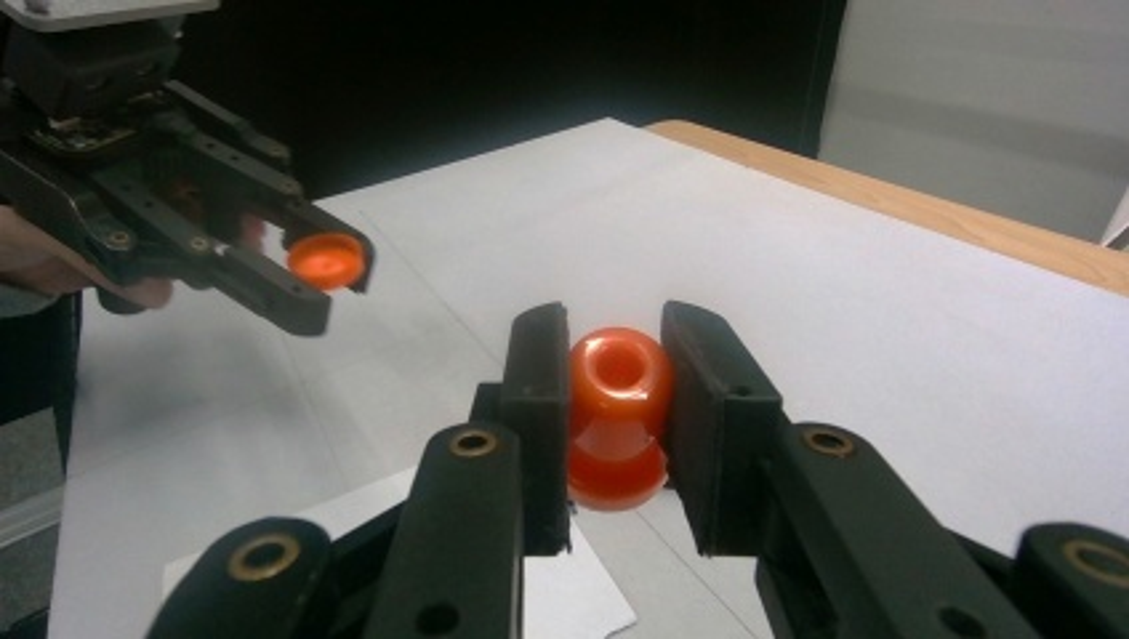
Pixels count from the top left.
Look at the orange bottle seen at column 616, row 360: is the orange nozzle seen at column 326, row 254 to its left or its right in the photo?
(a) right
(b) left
b
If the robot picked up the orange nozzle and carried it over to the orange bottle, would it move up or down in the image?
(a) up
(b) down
b
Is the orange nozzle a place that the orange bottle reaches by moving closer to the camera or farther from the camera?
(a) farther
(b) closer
a
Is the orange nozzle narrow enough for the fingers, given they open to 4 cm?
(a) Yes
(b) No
a
